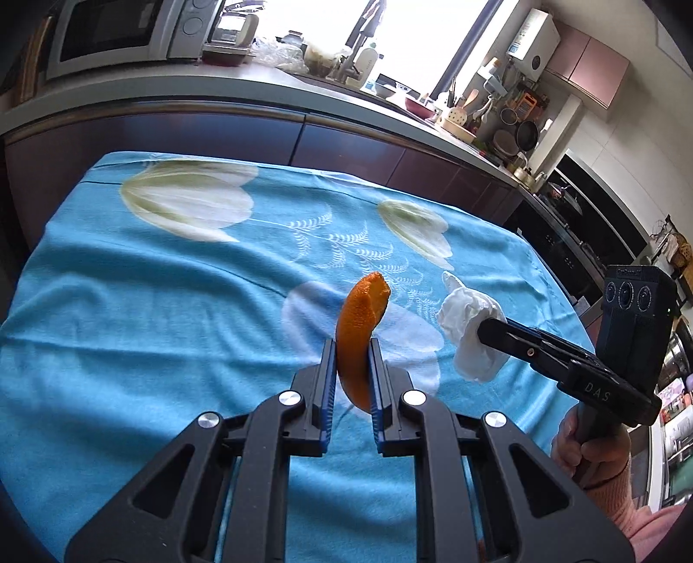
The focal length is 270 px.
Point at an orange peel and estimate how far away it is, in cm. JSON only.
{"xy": [364, 305], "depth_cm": 11.7}
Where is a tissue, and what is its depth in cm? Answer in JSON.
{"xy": [465, 307], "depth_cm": 16.2}
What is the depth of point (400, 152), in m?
0.714
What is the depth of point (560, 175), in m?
1.353
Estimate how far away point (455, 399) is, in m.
0.204
